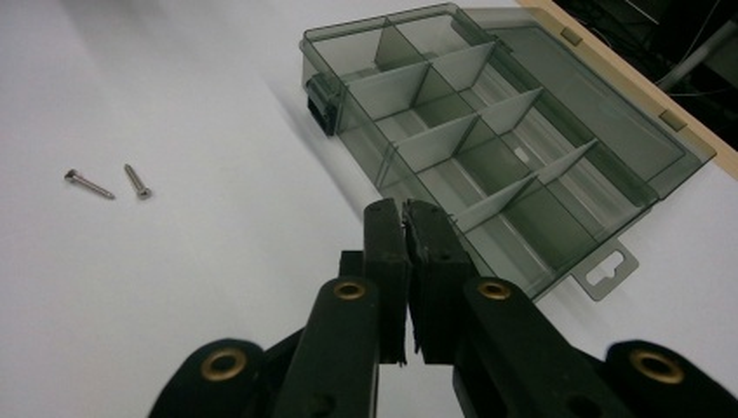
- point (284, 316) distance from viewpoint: 181 millimetres
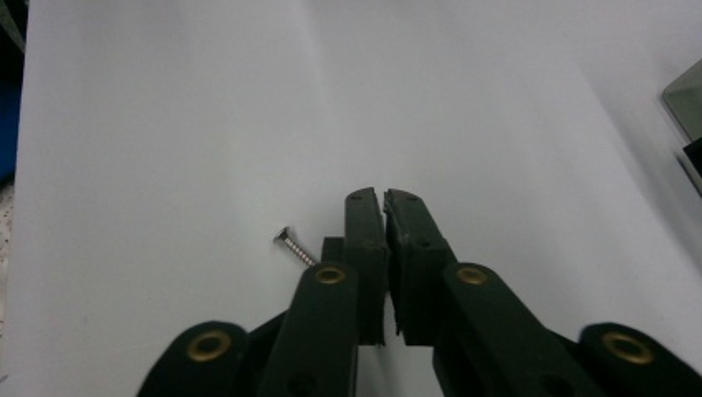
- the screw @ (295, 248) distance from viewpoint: 111 millimetres
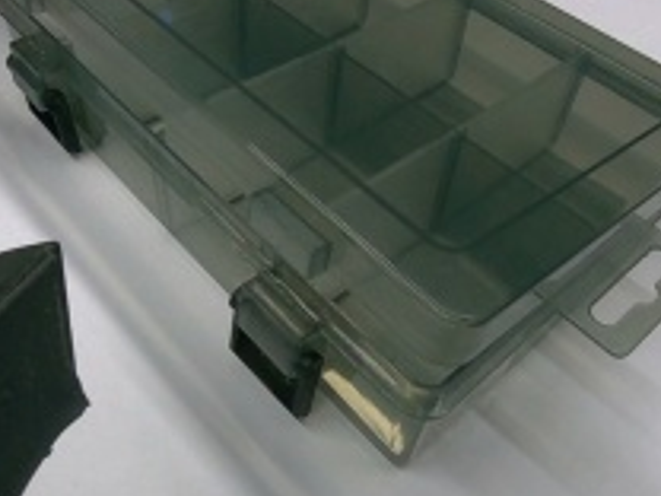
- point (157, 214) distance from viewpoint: 207 millimetres
